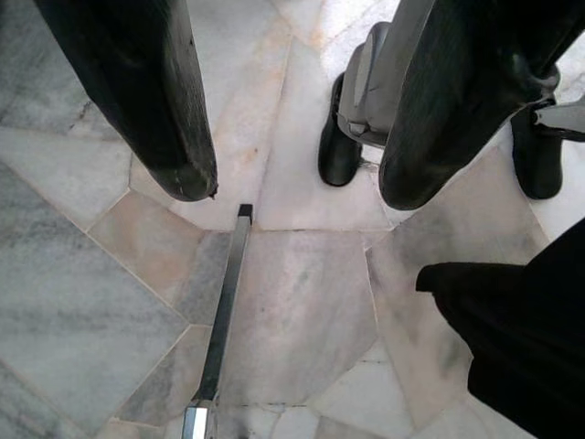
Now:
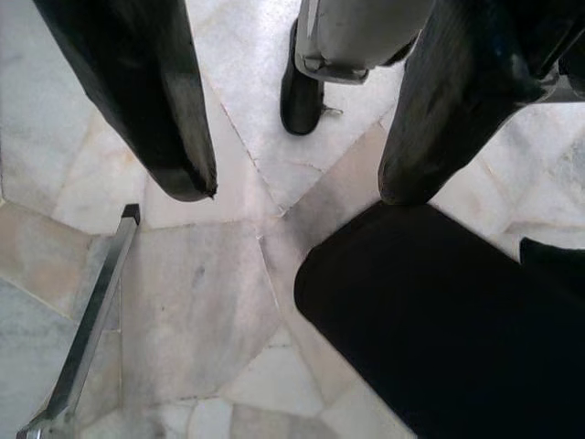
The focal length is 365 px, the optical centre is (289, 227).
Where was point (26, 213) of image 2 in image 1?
[148, 203]
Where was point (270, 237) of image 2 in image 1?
[377, 250]
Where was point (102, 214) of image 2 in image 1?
[217, 211]
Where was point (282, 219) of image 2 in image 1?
[391, 233]
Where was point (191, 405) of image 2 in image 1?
[278, 411]
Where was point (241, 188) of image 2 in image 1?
[354, 198]
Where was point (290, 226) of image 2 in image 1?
[398, 241]
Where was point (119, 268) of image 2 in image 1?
[240, 264]
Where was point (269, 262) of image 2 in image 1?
[373, 274]
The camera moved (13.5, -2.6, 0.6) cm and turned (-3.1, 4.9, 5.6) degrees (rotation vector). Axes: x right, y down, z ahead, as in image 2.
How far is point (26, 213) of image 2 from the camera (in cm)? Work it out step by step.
Match in image 1: (148, 203)
Lens distortion: small
With the camera's turn undone = (148, 203) rotated by (3.1, -4.9, -5.6) degrees = (107, 198)
Disparity in x = 107 − 26 = 81 px
Pixels from centre = 107 − 289 = -182 px
Depth = (focal length × move right − pixels from centre × move ahead) ÷ disparity = (365 × 13.5 − (-182) × 0.6) ÷ 81 = (4927.5 − (-109.2)) ÷ 81 = 5036.7 ÷ 81 = 62.2 cm
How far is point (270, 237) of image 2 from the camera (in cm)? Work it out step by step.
Match in image 1: (377, 250)
Lens distortion: small
With the camera's turn undone = (377, 250) rotated by (3.1, -4.9, -5.6) degrees = (345, 223)
Disparity in x = 345 − 270 = 75 px
Pixels from centre = 345 − 289 = 56 px
Depth = (focal length × move right − pixels from centre × move ahead) ÷ disparity = (365 × 13.5 − 56 × 0.6) ÷ 75 = (4927.5 − 33.6) ÷ 75 = 4893.9 ÷ 75 = 65.3 cm
